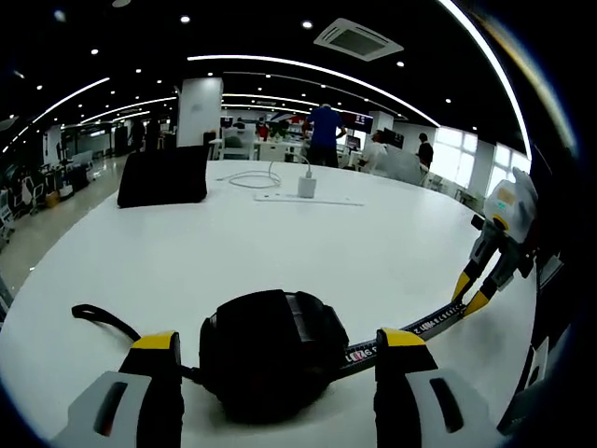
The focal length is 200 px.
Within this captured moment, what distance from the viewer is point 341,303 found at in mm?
203

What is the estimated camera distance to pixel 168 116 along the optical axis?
159.68 inches

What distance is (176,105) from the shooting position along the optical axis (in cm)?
405.7

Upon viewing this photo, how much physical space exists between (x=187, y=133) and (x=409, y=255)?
562.6cm

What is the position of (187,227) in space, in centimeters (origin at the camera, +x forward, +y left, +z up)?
(30.8, 17.0, 1.7)

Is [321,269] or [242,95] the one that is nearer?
[321,269]

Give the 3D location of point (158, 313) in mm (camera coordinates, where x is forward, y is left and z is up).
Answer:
(156, 128, -75)

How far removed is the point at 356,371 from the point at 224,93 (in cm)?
661.0

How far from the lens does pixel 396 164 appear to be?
1297 mm

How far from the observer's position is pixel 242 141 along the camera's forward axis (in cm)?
274.2

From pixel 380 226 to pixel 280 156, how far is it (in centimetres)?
317.9

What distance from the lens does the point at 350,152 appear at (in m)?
3.469

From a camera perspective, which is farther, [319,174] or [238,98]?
[238,98]

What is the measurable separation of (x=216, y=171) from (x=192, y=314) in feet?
2.113

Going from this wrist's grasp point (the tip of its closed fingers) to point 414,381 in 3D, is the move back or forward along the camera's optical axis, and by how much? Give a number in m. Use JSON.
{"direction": "back", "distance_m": 0.063}

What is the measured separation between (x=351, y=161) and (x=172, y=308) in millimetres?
3847

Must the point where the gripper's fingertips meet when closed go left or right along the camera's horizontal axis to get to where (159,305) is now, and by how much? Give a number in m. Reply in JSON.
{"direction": "left", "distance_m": 0.134}

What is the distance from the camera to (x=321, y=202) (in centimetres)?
48.8

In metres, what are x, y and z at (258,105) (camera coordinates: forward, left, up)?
(5.047, 0.849, 4.004)

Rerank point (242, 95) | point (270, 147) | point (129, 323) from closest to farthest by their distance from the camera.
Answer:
point (129, 323) → point (270, 147) → point (242, 95)

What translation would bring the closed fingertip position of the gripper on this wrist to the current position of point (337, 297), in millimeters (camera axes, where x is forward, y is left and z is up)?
(95, -53, -9)

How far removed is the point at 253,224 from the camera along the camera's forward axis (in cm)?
34.2

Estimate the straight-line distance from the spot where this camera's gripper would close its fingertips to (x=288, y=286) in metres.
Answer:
0.105

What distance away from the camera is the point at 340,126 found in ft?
9.386

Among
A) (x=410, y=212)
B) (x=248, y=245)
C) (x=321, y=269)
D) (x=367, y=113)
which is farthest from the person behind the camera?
(x=367, y=113)

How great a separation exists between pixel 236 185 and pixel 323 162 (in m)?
2.769

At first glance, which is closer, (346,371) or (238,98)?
(346,371)
